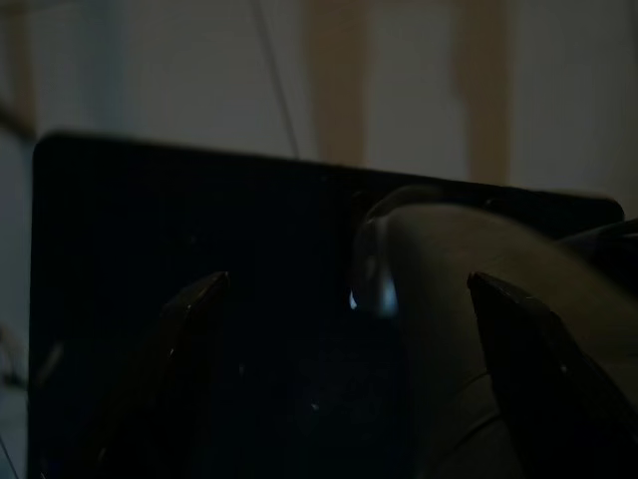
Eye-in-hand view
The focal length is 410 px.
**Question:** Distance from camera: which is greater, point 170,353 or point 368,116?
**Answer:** point 368,116

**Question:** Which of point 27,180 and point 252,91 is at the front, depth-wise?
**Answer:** point 27,180

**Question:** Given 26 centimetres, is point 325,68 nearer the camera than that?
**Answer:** nope

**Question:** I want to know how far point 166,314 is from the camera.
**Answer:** ~8.4 centimetres

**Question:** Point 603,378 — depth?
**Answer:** ~7.1 centimetres

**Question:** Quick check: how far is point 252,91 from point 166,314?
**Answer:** ~47.1 centimetres

